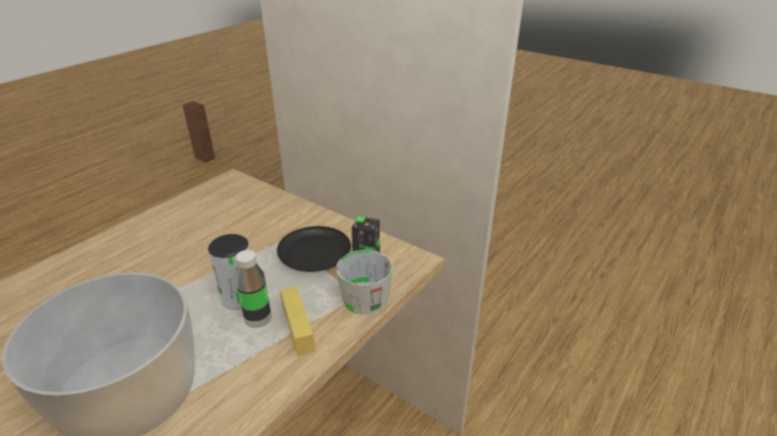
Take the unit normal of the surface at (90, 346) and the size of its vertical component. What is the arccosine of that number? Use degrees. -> 78
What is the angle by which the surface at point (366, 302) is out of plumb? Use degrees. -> 6
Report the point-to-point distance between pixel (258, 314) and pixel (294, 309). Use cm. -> 6
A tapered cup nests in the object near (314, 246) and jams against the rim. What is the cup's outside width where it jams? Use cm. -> 15
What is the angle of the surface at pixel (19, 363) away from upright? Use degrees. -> 4
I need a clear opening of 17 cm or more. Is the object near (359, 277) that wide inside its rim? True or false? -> false
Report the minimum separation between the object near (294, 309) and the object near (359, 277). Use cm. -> 7
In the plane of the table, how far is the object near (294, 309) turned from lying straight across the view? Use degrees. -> 69
